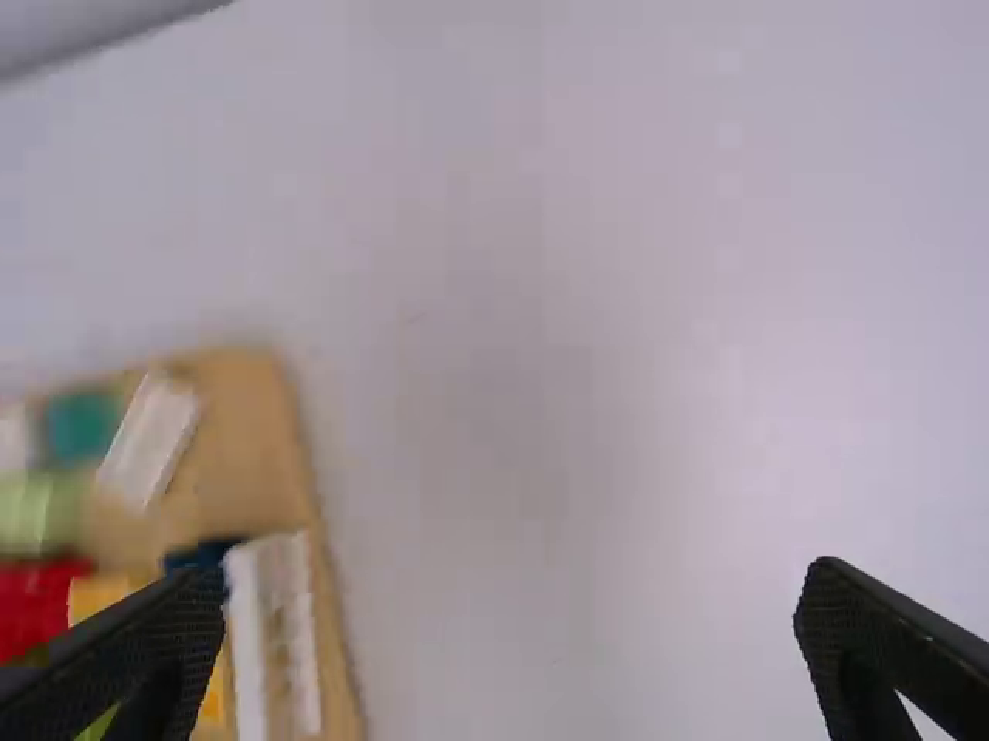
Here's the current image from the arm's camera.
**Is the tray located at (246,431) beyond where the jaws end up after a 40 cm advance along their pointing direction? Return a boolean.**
false

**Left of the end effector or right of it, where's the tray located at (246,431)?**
left

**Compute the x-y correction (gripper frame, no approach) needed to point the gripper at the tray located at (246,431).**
left by 12.9 cm, down by 8.2 cm

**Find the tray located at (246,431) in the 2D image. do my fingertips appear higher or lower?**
lower

